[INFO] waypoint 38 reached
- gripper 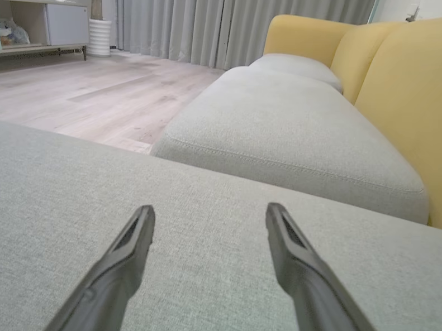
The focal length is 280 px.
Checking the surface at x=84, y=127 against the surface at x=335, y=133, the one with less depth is the surface at x=335, y=133.
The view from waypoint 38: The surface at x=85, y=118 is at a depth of 1.5 m.
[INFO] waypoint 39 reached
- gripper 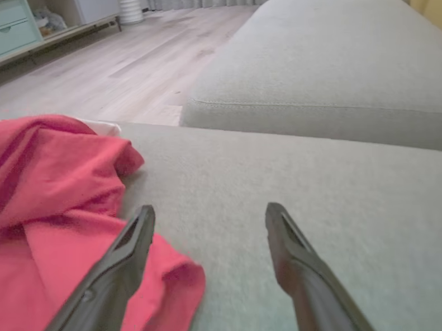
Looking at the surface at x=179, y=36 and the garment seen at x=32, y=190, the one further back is the surface at x=179, y=36.
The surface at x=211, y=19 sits 2.8 m from the camera.
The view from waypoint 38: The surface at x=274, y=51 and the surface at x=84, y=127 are 2.0 m apart.
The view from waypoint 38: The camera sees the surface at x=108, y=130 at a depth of 1.4 m.
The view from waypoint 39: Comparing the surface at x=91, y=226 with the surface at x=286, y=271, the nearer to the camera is the surface at x=286, y=271.
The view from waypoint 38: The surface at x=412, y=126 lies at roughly 0.7 m from the camera.
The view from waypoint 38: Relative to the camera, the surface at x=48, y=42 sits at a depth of 2.3 m.
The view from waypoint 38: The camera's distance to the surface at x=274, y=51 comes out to 2.7 m.
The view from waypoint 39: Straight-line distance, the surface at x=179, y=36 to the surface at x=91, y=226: 2.5 m.
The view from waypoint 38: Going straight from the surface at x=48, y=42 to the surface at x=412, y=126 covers 2.7 m.
